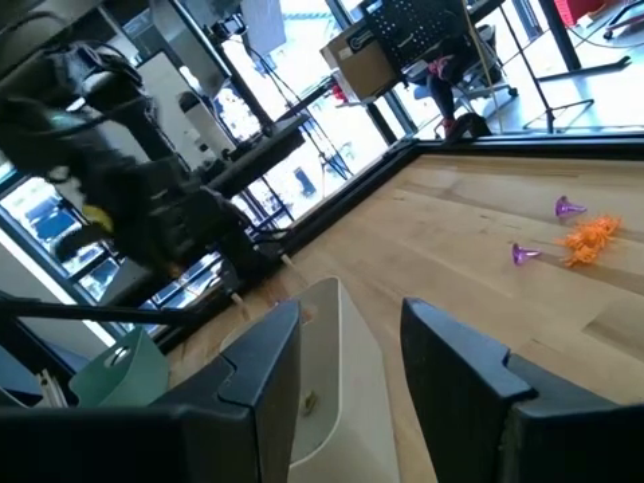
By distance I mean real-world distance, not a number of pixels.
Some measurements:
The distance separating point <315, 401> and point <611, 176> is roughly 343 mm.
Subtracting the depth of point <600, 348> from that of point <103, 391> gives 387 mm.
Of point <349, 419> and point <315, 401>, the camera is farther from point <315, 401>.
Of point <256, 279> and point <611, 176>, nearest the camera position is point <611, 176>.
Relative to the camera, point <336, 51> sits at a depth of 2307 mm.
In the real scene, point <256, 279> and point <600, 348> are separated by 564 mm, point to point.
